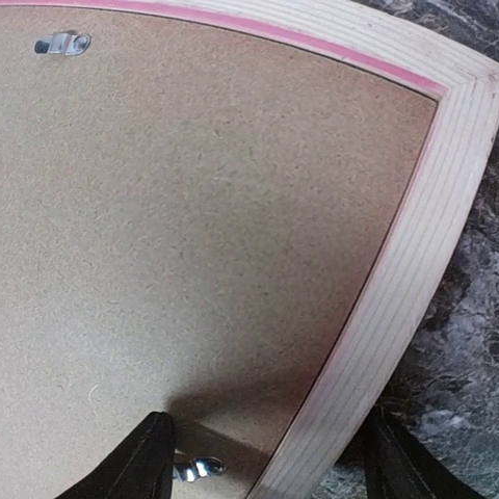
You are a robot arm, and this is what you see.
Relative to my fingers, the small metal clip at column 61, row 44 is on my left.
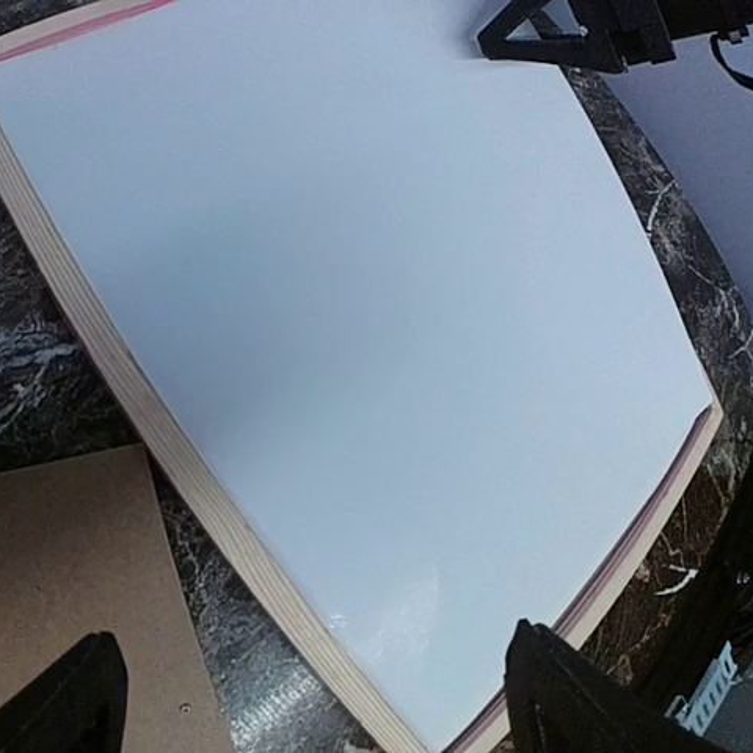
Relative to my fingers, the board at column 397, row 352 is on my right.
